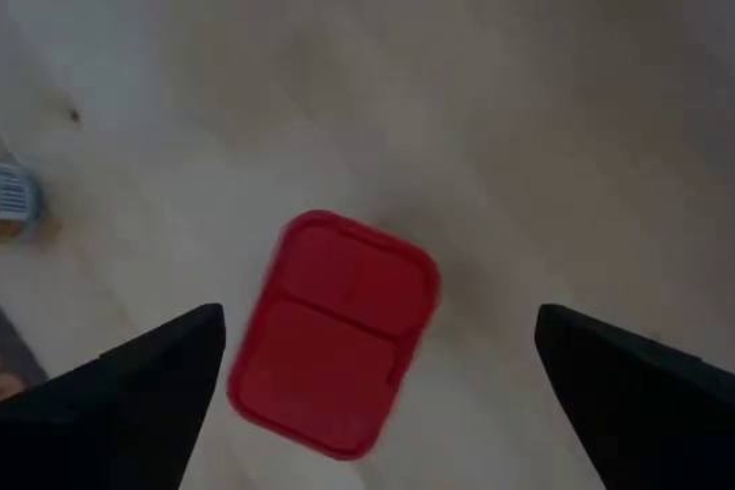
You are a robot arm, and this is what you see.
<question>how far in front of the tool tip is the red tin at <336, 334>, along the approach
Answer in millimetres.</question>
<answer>11 mm</answer>
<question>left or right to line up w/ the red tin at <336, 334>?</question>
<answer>left</answer>
